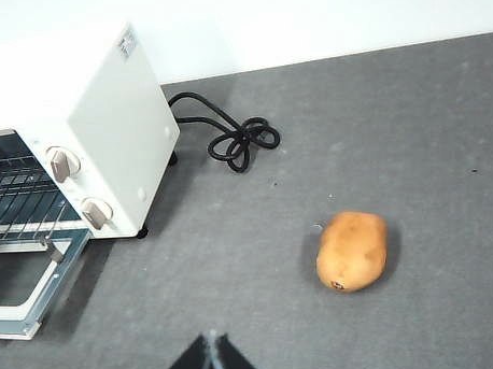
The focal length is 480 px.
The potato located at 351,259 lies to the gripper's right.
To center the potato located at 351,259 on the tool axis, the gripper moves 12.8cm to the right and 9.8cm down.
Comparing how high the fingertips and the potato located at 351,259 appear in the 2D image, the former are lower.
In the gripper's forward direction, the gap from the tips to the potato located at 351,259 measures 30.4cm.
